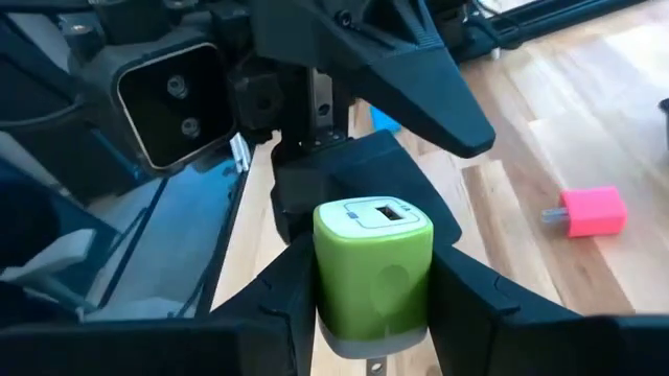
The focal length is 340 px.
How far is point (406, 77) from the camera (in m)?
0.095
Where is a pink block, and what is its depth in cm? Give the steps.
Location: (596, 205)
Endpoints: (591, 189), (596, 234)
Span in pixels = √((596 − 591)² + (234 − 189)²) = 45 px
Actual span ≈ 3.8 cm
Distance = focal length × actual span ÷ span in pixels = 340 × 3.8 ÷ 45 = 28.7 cm
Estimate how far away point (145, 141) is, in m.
0.122
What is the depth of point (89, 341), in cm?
3.5
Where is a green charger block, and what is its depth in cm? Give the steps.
Location: (372, 230)
Endpoints: (321, 278), (427, 278)
Span in pixels = 427 − 321 = 106 px
Actual span ≈ 2.6 cm
Distance = focal length × actual span ÷ span in pixels = 340 × 2.6 ÷ 106 = 8.3 cm
